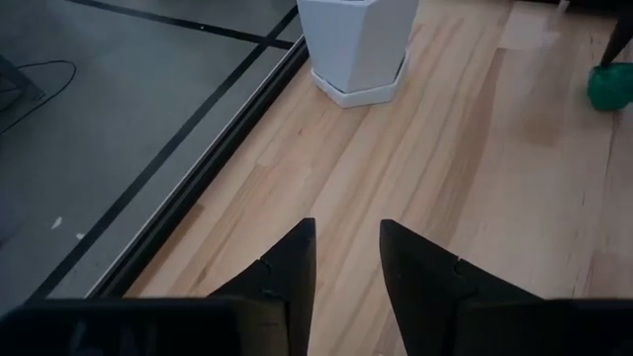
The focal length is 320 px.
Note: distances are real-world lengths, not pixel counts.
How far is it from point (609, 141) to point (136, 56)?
8.486ft

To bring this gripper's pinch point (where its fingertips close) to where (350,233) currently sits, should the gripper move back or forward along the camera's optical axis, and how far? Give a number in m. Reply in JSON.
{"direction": "forward", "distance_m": 0.218}

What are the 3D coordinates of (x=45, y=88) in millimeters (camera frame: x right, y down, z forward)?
(-1872, -633, 2164)

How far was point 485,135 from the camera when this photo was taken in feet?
1.200

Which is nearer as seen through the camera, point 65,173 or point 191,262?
point 191,262

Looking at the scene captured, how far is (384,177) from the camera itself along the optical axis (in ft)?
1.173

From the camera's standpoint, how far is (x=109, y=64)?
2.210m

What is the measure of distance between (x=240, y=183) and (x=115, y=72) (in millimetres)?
2301

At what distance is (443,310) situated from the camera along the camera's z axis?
0.207 feet

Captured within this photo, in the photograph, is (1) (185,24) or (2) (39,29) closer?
(1) (185,24)

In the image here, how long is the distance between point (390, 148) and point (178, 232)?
261 mm

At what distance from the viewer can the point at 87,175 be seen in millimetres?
1657

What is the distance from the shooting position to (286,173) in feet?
1.252

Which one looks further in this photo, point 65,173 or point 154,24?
point 154,24

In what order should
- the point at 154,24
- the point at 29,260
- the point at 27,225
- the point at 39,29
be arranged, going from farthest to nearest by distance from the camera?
the point at 39,29 → the point at 154,24 → the point at 27,225 → the point at 29,260

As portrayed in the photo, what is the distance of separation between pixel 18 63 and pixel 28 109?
0.630 metres

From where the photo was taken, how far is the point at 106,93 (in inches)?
80.04

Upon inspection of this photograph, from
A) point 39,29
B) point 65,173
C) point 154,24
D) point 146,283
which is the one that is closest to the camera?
point 146,283

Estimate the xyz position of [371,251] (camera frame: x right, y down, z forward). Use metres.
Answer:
(0.052, 0.069, 0.314)

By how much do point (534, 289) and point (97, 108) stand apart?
2.353 meters

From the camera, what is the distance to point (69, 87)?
2128mm

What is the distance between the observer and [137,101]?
1934 mm

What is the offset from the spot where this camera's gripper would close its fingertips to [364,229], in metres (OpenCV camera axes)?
(0.036, 0.031, 0.218)

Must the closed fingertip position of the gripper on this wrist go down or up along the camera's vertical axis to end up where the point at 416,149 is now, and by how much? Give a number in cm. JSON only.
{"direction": "up", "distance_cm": 5.5}

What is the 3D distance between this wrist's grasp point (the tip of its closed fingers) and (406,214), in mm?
235

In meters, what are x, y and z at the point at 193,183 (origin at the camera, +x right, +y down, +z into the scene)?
(-0.147, 0.003, 0.375)

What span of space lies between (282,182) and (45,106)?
8.044 feet
